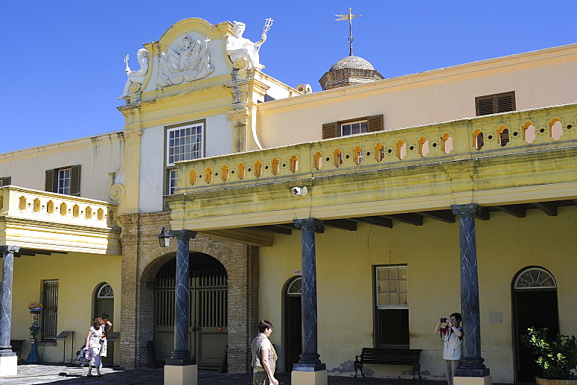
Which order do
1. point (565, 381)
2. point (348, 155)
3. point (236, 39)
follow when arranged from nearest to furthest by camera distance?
point (565, 381)
point (348, 155)
point (236, 39)

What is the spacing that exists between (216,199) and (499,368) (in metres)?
7.25

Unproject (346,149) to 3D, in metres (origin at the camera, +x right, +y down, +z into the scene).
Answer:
(1.16, -0.86, 13.78)

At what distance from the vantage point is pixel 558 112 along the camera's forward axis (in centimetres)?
1172

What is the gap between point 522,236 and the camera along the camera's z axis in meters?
15.3

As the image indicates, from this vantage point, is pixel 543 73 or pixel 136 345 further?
pixel 136 345

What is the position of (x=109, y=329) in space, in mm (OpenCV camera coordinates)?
(-5460, 4168, 20735)

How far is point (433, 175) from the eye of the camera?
12.6 m

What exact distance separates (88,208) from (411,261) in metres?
9.62

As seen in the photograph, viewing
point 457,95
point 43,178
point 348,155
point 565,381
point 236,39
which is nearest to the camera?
point 565,381

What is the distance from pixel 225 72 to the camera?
1954 cm

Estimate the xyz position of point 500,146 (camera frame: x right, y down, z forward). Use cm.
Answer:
(369, -80, 1207)

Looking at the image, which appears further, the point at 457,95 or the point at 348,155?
the point at 457,95

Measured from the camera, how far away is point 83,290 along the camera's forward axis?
850 inches

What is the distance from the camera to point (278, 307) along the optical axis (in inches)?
716

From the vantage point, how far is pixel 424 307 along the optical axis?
16272mm

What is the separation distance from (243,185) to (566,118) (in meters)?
6.52

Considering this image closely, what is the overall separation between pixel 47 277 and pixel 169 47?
28.2 ft

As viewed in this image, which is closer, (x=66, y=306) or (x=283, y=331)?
(x=283, y=331)

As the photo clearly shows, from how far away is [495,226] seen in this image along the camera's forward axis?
1562cm

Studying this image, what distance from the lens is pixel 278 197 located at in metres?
14.3

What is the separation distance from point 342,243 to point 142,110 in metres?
7.74

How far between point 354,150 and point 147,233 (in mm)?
8719
